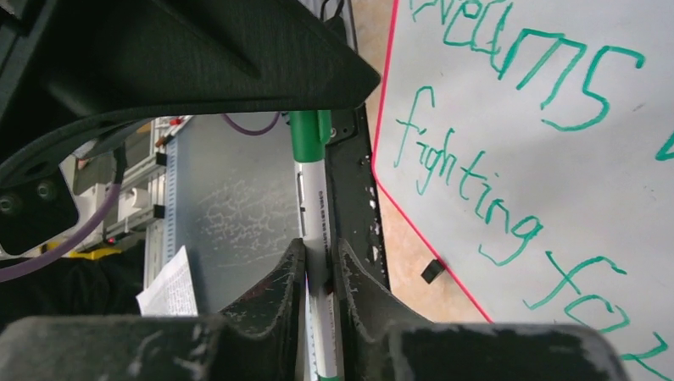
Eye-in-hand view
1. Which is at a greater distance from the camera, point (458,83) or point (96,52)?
point (458,83)
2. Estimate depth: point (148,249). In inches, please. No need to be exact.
31
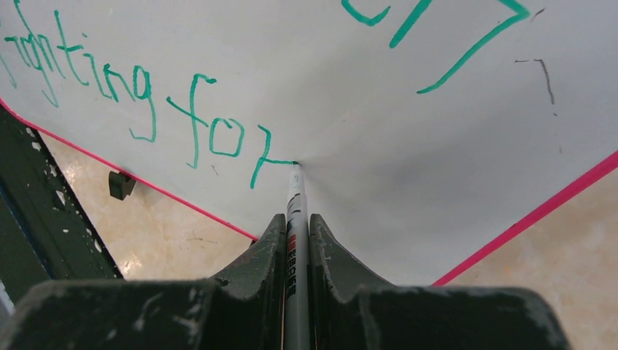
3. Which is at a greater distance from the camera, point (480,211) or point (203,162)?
point (203,162)
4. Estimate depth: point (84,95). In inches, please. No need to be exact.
9
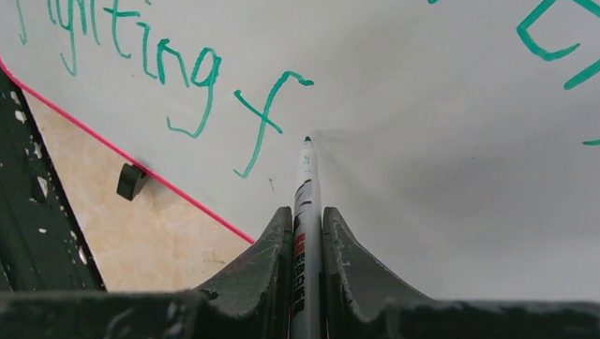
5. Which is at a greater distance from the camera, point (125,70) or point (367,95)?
point (125,70)
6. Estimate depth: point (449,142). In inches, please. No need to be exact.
6
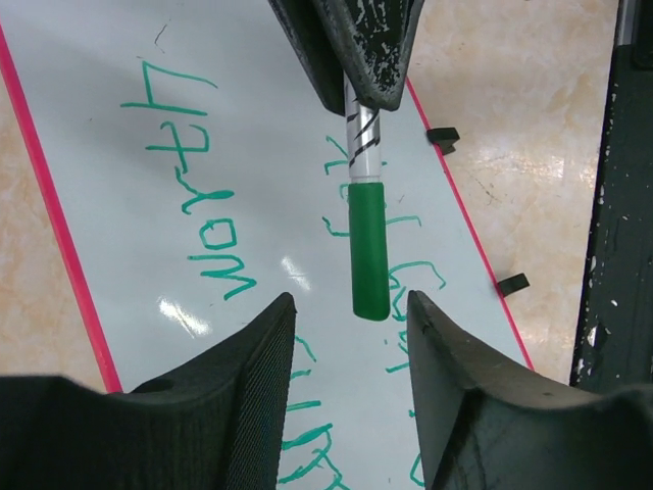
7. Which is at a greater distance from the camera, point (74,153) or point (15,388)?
point (74,153)
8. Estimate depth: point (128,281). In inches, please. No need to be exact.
9
